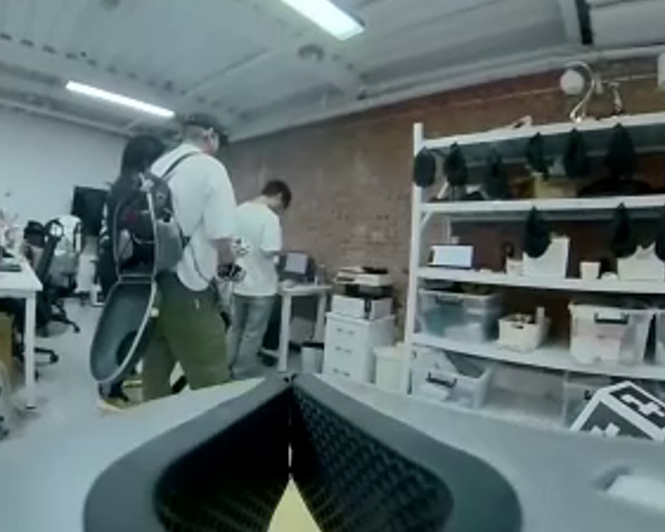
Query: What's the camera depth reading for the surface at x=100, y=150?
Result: It's roughly 4.40 m from the lens.
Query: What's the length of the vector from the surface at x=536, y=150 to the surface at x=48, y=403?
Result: About 3.31 m.
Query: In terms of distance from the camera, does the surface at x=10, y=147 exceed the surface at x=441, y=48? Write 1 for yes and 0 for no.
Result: 1
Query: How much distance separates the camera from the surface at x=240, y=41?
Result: That's 2.72 m.
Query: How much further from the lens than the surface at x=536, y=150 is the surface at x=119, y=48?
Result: Around 0.93 m, I think.
